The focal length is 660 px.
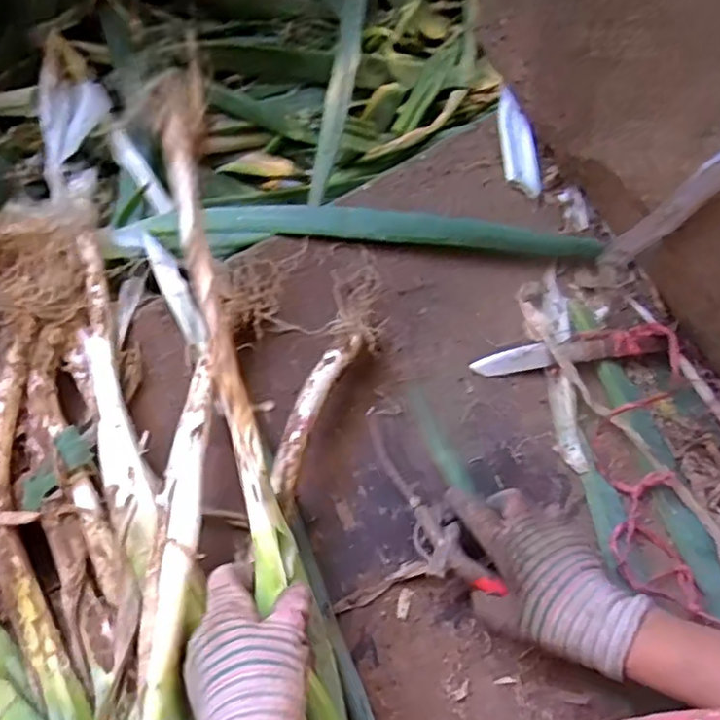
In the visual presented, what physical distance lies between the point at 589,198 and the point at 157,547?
1.620ft

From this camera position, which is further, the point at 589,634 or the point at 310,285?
the point at 310,285

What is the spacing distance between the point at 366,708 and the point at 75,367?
38.0 cm

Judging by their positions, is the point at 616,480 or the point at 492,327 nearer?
the point at 616,480

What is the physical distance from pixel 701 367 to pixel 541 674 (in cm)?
30.1

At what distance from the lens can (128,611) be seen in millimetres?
498

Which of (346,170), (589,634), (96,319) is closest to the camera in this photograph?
(589,634)

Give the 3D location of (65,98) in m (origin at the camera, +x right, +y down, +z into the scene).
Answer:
(-0.316, -0.279, 0.762)

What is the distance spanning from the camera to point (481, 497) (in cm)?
57.5

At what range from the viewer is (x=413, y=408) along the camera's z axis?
60.1cm

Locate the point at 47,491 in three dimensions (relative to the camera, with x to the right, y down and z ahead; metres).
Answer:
(-0.253, 0.108, 0.545)

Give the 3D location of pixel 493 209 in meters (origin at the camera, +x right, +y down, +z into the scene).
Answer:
(0.130, -0.144, 0.650)

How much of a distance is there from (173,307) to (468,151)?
0.32 meters

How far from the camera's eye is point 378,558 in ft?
1.84

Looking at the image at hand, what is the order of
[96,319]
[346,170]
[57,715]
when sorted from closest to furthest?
[57,715] → [96,319] → [346,170]

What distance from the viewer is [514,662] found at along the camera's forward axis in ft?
1.71

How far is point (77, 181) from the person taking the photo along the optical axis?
755mm

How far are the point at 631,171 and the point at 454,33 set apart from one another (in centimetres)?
44.1

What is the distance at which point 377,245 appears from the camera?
64.5 cm

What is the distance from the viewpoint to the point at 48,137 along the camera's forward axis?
73.6 cm

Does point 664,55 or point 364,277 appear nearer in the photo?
point 664,55

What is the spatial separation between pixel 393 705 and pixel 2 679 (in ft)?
0.98

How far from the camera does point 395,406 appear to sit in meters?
0.60
